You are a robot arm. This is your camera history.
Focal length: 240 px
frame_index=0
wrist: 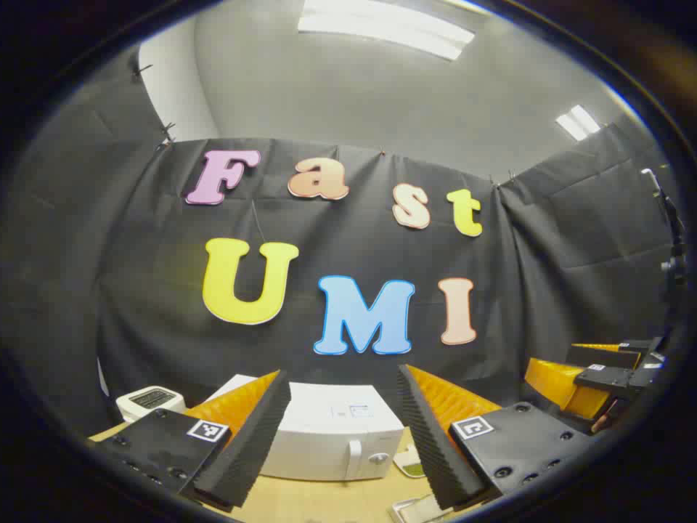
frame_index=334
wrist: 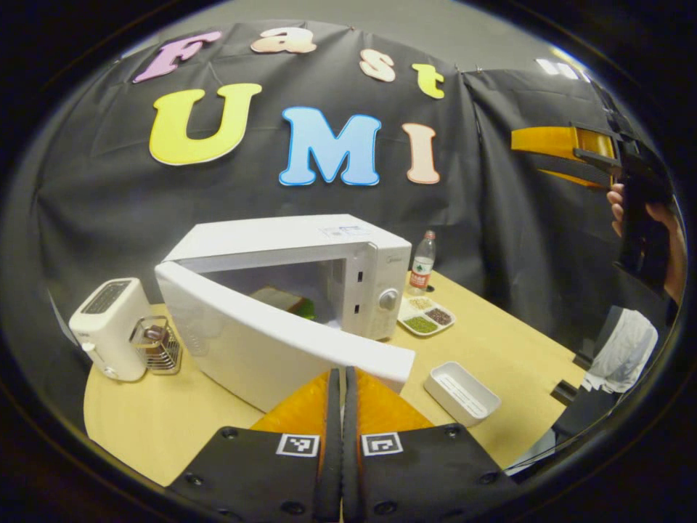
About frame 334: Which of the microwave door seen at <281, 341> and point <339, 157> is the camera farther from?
point <339, 157>
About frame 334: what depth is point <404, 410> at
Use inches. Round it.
3
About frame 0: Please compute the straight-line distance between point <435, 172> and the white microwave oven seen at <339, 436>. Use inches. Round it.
51
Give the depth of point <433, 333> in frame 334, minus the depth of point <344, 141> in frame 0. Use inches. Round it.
-61
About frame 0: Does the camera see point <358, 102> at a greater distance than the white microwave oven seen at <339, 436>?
Yes
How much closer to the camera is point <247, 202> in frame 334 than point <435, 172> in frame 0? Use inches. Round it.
18
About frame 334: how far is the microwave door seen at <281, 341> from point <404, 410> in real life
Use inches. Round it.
4
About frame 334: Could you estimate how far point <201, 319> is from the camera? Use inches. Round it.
9
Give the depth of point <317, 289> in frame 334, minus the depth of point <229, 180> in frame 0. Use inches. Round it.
-9
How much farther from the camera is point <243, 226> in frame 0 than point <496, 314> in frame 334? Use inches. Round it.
6
